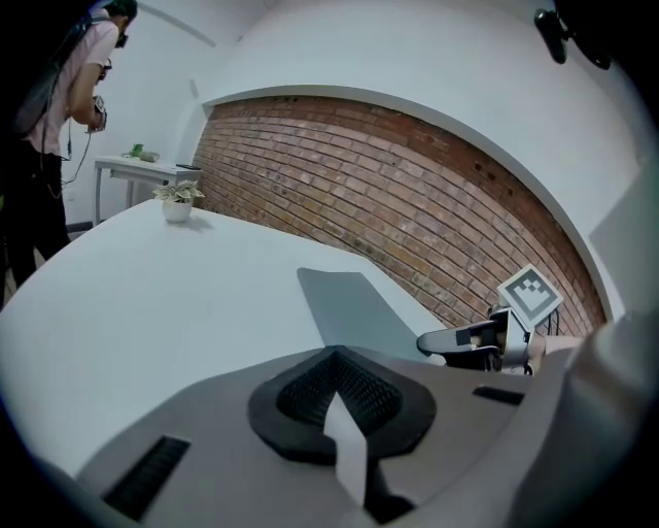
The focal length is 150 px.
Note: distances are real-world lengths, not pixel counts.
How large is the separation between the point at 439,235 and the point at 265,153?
1093mm

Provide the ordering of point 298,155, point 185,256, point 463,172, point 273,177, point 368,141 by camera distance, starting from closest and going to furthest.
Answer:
point 185,256, point 463,172, point 368,141, point 298,155, point 273,177

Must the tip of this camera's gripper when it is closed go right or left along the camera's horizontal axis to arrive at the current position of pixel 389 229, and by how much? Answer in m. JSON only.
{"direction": "right", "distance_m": 0.252}

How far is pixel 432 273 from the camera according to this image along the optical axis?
0.611 meters

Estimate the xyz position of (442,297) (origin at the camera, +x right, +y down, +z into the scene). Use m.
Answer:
(0.502, 0.147, 0.607)

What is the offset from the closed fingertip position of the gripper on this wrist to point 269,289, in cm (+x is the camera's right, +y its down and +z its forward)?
(-9.8, -1.8, 10.8)

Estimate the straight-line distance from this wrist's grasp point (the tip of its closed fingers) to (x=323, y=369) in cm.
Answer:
2.8

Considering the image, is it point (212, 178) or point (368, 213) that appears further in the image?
point (212, 178)

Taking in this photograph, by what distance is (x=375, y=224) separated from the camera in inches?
26.49

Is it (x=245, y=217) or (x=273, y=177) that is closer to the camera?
(x=273, y=177)

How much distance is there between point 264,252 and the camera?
1.010 ft

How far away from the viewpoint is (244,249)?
281 mm

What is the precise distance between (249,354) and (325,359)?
8.2 centimetres

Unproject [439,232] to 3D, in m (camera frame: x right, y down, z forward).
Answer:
(0.460, -0.138, 0.576)

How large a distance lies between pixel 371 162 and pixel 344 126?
260 mm

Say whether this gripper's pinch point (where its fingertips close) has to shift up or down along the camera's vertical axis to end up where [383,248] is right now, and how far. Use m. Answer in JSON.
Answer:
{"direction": "up", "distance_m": 0.130}

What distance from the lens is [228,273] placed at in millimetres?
202

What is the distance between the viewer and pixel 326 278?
33.2cm

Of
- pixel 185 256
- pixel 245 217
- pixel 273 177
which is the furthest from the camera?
pixel 245 217

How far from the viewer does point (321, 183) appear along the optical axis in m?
0.731

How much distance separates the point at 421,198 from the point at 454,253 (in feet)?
0.898

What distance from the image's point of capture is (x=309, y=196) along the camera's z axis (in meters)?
0.768

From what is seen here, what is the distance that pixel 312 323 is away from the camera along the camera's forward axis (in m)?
0.199

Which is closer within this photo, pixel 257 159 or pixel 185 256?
pixel 185 256

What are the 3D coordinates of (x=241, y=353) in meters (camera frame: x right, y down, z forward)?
(-0.082, 0.081, 0.120)

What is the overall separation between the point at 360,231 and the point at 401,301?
39.5cm

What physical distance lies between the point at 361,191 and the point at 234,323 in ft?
2.311
